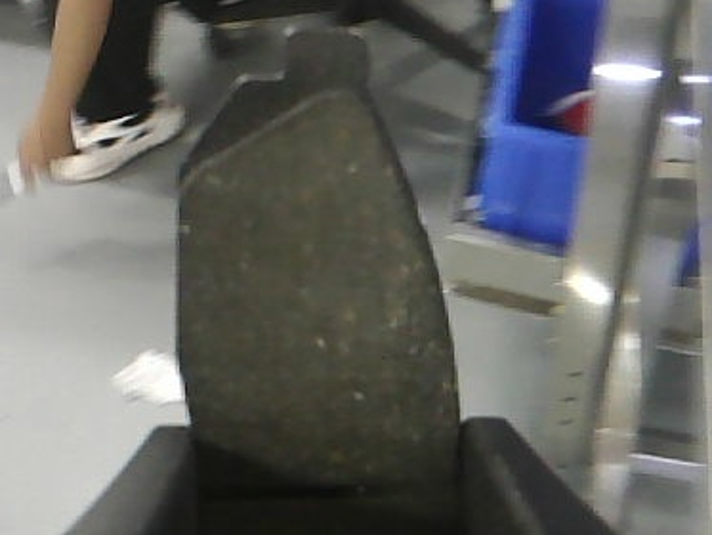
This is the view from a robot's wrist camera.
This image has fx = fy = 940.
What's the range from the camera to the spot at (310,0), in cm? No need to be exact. 174 centimeters.
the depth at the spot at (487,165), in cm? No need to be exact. 98 centimeters.
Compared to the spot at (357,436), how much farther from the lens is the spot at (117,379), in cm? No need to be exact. 124 centimeters.
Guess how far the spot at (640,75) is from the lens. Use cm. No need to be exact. 77 centimeters.
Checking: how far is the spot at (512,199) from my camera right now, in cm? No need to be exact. 100 centimeters.
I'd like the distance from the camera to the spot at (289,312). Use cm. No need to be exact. 12 centimeters.
